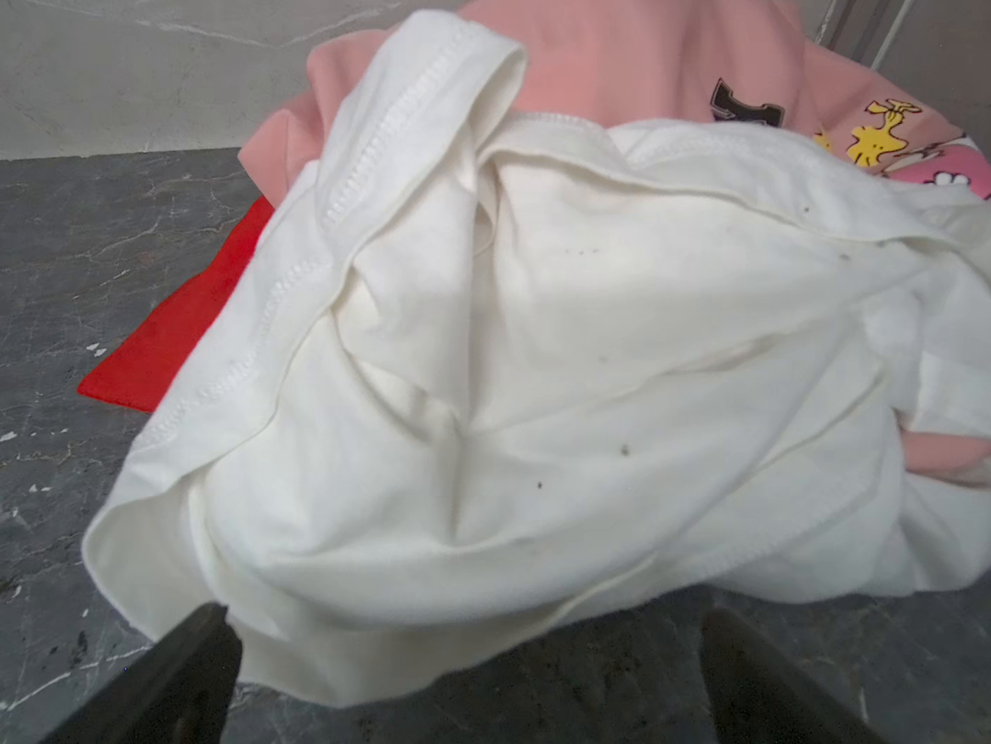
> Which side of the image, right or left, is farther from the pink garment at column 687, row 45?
left
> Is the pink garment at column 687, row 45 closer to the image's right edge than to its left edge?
yes
